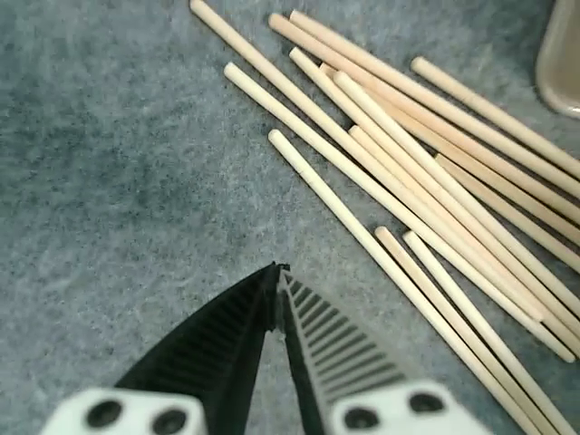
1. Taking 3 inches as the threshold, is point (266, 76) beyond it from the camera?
Yes.
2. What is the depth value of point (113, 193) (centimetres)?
About 17.1 centimetres from the camera.
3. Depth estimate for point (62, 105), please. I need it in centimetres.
Close to 16.8 centimetres.
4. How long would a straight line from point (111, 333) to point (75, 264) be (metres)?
I'd say 0.033 metres.
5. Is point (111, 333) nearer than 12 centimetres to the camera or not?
No.
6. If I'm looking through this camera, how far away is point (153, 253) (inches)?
Maybe 6.9 inches.
